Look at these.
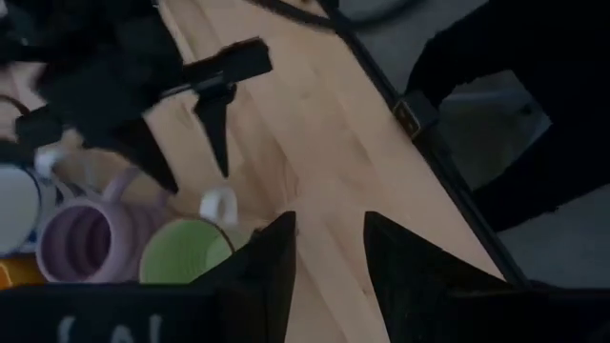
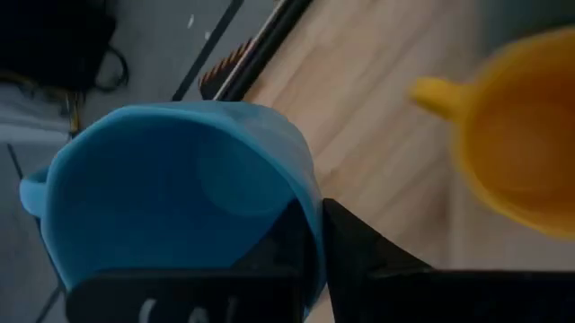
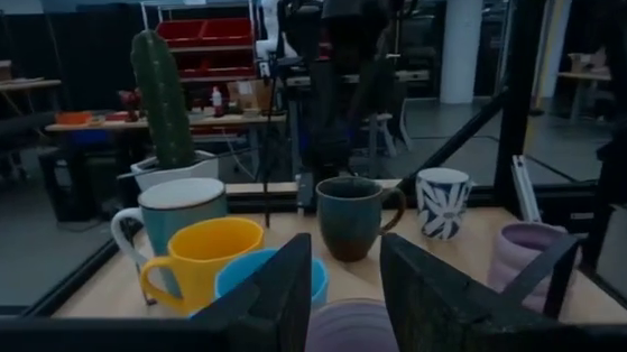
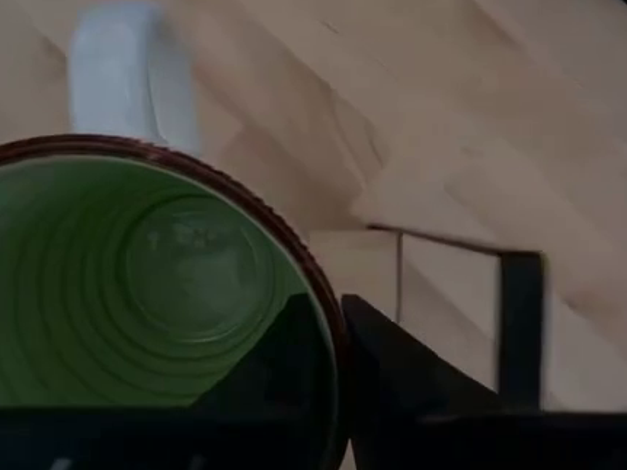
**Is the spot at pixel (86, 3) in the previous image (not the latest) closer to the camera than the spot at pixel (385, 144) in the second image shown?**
no

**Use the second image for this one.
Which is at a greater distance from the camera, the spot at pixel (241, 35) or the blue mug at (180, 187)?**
spot at pixel (241, 35)

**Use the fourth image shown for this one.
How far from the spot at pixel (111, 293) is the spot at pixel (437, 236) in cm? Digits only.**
20.2

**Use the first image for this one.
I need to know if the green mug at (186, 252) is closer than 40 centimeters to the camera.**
yes

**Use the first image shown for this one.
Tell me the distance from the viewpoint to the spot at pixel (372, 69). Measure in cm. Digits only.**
42.0

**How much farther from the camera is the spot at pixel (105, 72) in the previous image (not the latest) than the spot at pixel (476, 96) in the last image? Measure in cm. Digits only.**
420.0

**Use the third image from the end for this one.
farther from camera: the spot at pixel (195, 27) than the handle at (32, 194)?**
yes

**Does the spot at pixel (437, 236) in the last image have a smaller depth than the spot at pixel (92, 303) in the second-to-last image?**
yes

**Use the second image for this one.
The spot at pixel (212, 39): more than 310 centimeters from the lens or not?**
no

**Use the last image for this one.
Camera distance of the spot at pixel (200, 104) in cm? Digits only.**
27.6

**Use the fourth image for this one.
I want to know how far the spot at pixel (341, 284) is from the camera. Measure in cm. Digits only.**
23.4

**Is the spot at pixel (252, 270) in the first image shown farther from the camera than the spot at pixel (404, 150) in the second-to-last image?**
no

